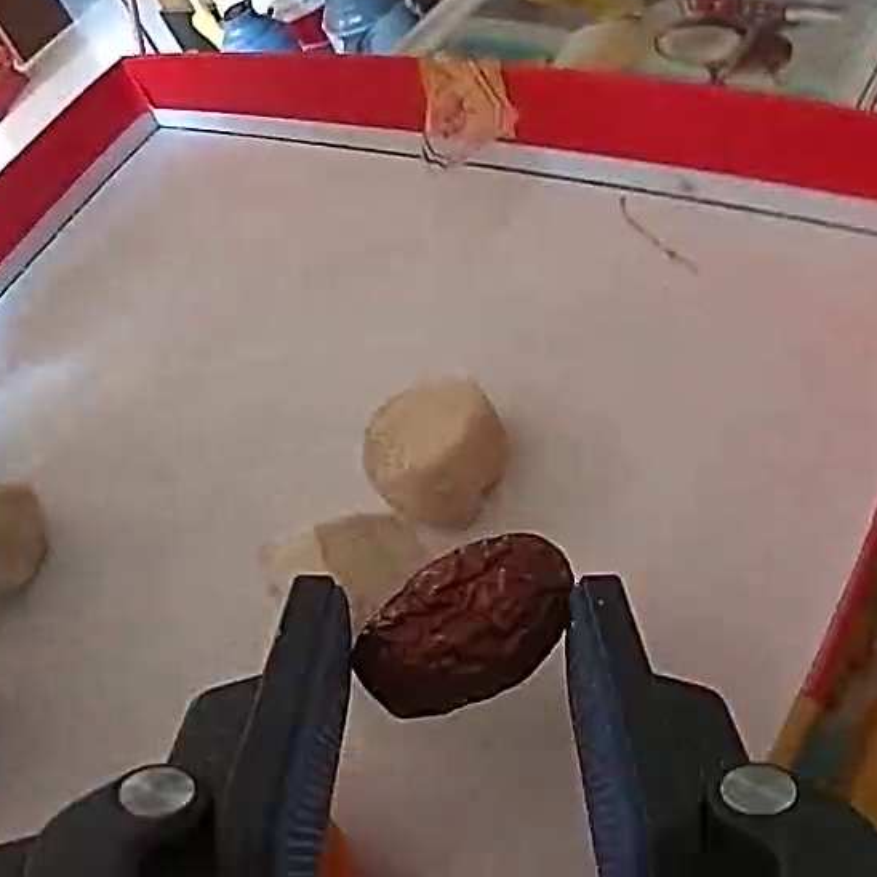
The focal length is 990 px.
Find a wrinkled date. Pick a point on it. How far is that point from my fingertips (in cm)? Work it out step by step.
Where the fingertips would meet: pixel (464, 620), depth ≈ 12.9 cm
Wrinkled date: pixel (471, 626), depth ≈ 11.8 cm
Forward = object depth − fingertip depth = 11.8 − 12.9 = -1.1 cm
Right of the fingertips ≈ 0.1 cm
Down from the fingertips ≈ -0.2 cm
Straight-line distance = √(forward² + right² + down²) = √((-1.1)² + 0.1² + (-0.2)²) = 1.1 cm
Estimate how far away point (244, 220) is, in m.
0.260
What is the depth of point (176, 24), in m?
2.173
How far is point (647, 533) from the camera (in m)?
0.159
